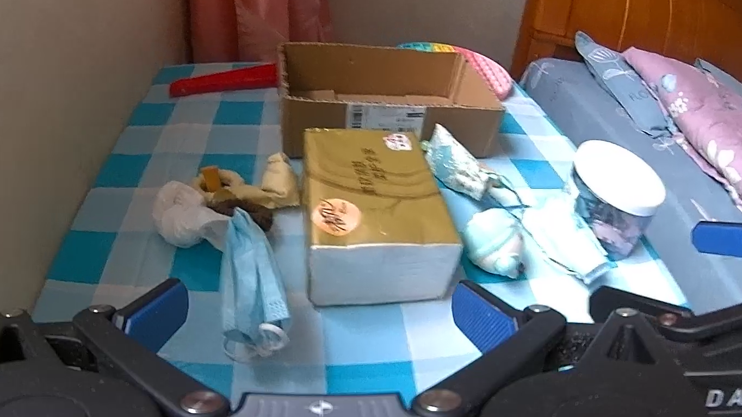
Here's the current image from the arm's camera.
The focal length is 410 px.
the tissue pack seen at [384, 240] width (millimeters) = 94
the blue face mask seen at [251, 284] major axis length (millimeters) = 86
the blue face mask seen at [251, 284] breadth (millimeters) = 37
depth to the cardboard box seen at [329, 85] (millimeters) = 487
